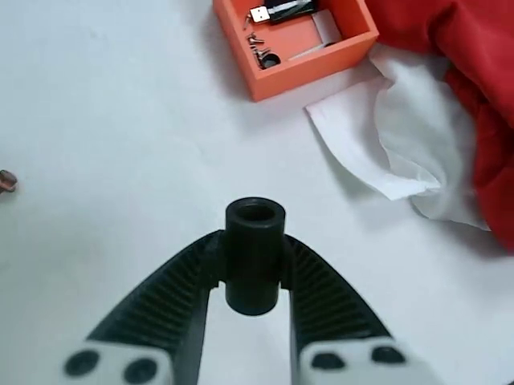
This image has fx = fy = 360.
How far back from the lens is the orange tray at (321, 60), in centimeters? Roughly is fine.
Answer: About 27 centimeters
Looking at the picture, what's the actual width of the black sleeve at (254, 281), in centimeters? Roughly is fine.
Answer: About 2 centimeters
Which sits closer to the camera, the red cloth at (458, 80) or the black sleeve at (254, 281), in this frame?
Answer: The black sleeve
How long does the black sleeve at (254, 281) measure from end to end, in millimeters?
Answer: About 46 millimeters
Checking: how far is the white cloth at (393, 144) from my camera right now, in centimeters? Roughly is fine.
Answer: About 28 centimeters
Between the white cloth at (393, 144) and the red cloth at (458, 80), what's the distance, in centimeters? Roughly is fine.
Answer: About 6 centimeters
